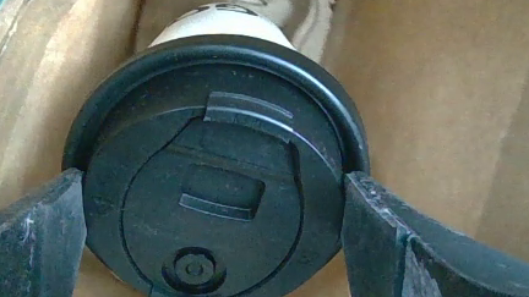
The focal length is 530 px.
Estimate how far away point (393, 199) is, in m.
0.117
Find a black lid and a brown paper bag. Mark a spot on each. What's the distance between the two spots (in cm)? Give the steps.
Black lid: at (216, 141), depth ≈ 13.0 cm
Brown paper bag: at (505, 33), depth ≈ 15.7 cm
Offset across the image ≈ 9.0 cm
Depth offset = 15.7 − 13.0 = 2.7 cm
Total distance = √(offset across the image² + depth offset²) = √(9.0² + 2.7²) = 9.4 cm
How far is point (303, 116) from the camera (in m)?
0.132
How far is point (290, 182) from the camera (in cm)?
13.4
